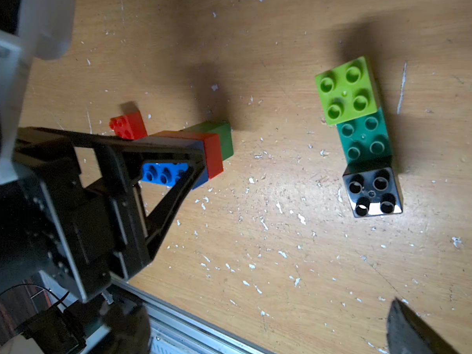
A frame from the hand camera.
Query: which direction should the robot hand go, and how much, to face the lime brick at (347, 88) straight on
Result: 5.0 centimeters to the right and 5.7 centimeters up
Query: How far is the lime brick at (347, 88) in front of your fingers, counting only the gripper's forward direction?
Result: 9.9 centimeters
